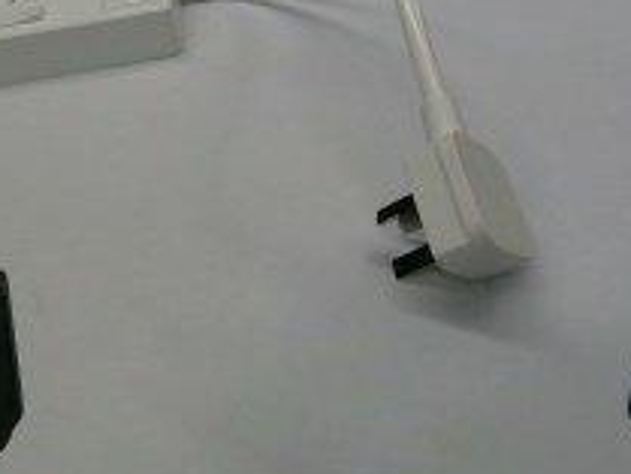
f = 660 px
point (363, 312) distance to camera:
18.9 cm
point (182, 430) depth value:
16.5 cm
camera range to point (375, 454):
15.7 cm
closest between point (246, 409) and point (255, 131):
Point (246, 409)
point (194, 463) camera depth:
15.7 cm
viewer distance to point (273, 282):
20.1 cm
